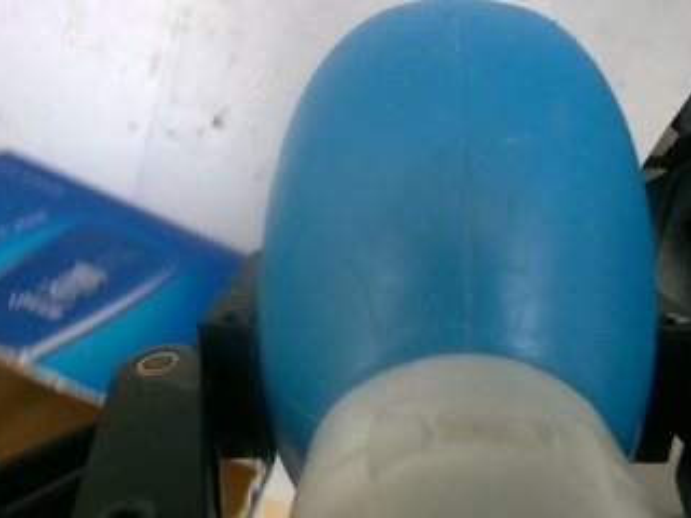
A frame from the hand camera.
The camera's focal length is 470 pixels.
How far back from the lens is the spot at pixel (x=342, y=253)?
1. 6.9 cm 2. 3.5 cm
1. 6.9 cm
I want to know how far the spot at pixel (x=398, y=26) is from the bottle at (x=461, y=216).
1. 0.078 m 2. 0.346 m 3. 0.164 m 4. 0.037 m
4. 0.037 m
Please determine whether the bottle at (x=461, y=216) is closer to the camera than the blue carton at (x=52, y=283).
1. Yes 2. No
1. Yes
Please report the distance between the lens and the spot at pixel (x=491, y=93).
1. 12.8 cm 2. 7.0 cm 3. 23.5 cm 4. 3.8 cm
2. 7.0 cm
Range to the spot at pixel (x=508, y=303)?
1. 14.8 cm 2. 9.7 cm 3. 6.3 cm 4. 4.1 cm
3. 6.3 cm
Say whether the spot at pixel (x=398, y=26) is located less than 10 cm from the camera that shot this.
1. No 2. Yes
2. Yes
